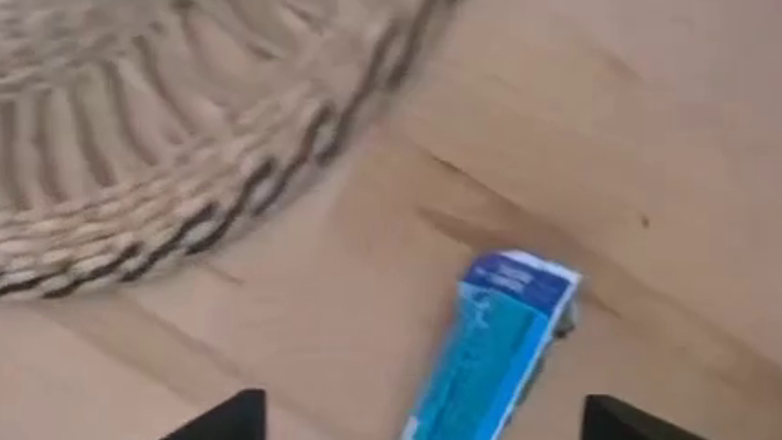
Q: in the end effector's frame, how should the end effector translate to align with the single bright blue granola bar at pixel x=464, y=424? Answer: right by 1.6 cm; down by 3.5 cm
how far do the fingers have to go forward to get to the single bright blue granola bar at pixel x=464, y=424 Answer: 5.2 cm
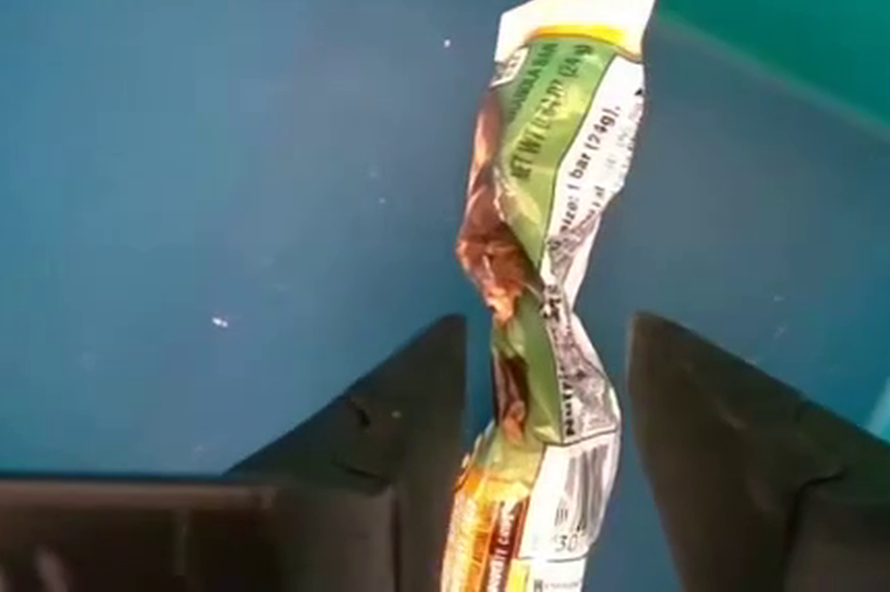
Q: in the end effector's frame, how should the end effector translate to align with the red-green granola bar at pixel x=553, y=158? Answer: right by 0.3 cm; up by 3.0 cm
